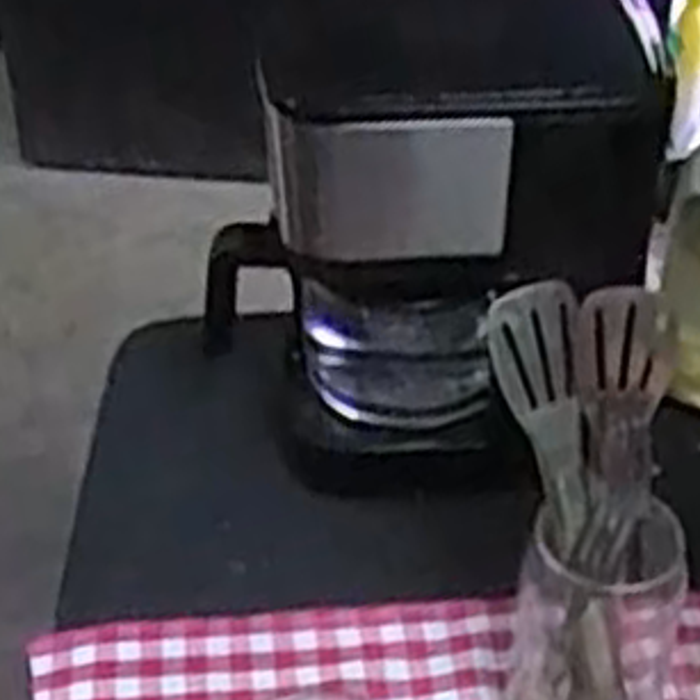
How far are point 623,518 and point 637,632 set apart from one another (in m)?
0.071

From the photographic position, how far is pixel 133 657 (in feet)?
2.660

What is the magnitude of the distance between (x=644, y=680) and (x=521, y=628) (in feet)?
0.220

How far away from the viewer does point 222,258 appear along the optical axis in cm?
93.1

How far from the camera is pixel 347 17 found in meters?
0.981

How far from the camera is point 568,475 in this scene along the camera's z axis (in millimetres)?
735

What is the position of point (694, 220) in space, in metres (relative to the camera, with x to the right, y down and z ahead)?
(0.208, -0.078, 0.960)

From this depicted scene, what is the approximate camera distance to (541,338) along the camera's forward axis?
0.700 metres

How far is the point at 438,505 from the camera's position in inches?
35.50

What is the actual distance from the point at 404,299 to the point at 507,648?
0.190m

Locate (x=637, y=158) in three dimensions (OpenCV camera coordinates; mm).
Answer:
(177, -118, 982)

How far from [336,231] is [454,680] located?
0.245m

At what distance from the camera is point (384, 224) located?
84.4 cm

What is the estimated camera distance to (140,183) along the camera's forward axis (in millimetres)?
2224

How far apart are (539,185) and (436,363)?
5.85 inches

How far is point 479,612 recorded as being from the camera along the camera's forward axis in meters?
0.840

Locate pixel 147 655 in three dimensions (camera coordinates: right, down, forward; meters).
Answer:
(-0.105, 0.158, 0.813)

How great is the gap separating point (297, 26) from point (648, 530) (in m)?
0.406
